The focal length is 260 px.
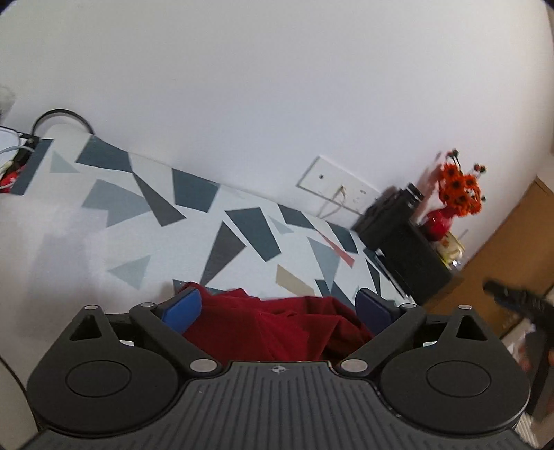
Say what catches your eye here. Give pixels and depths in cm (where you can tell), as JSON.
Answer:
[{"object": "triangle-pattern cover", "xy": [114, 239], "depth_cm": 26.4}, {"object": "dark red garment", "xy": [277, 329]}]

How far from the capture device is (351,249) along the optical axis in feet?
2.215

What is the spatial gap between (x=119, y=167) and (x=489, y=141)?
1.292m

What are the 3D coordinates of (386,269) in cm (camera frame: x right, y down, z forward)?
(31.3, 11.9, 70.3)

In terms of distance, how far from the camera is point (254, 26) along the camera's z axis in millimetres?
333

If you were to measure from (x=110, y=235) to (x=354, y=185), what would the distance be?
1.919 feet

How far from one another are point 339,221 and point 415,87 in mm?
442

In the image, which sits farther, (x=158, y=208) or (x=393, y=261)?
(x=393, y=261)

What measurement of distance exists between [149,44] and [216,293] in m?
0.389

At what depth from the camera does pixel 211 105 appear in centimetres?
40.5

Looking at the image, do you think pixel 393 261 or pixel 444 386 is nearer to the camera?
pixel 444 386

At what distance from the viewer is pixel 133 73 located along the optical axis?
1.019 feet

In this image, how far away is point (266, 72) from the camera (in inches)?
15.59

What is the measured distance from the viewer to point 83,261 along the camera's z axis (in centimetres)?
21.8

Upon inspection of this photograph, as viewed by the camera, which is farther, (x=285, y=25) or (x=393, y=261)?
(x=393, y=261)

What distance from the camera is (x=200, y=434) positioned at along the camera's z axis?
36 millimetres

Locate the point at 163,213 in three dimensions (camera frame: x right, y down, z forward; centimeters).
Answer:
(-16.7, -2.2, 35.0)

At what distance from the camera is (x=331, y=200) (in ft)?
2.204
